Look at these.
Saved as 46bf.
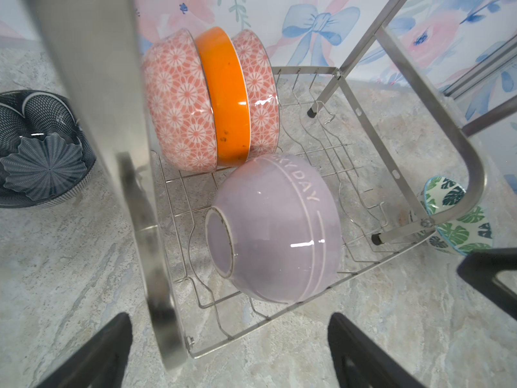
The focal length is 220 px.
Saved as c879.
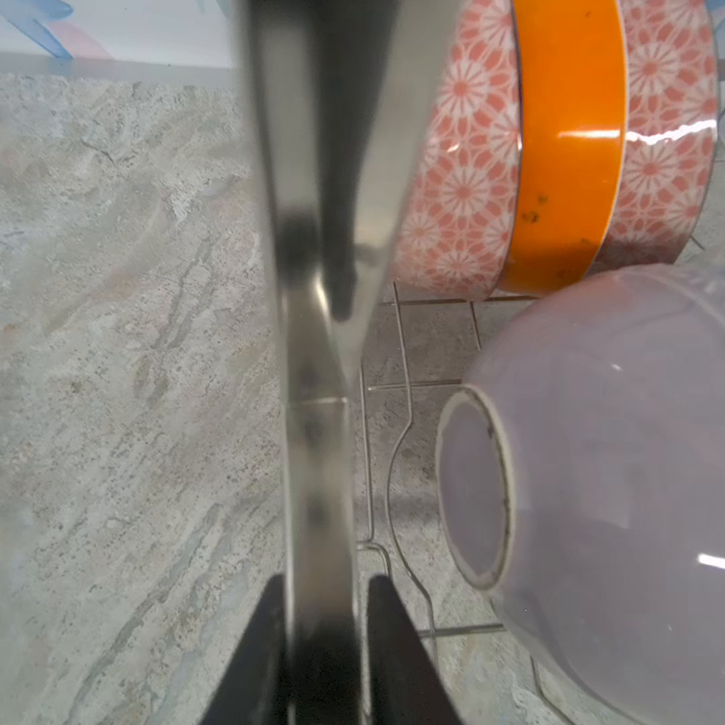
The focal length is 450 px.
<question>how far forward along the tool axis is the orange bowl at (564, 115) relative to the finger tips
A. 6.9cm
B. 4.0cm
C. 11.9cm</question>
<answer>A</answer>
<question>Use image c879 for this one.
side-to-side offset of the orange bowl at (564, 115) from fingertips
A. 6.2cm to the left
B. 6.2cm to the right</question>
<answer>B</answer>
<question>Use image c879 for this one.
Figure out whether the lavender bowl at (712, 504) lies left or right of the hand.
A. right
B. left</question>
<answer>A</answer>
